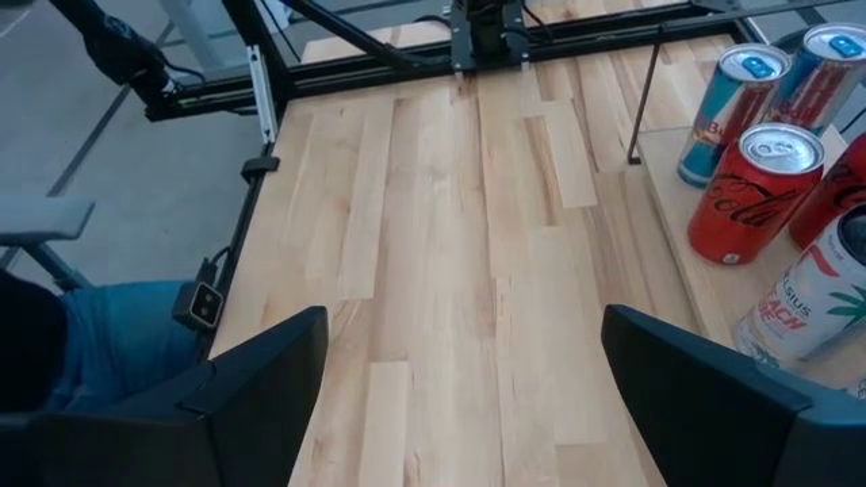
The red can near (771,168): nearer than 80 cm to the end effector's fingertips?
yes
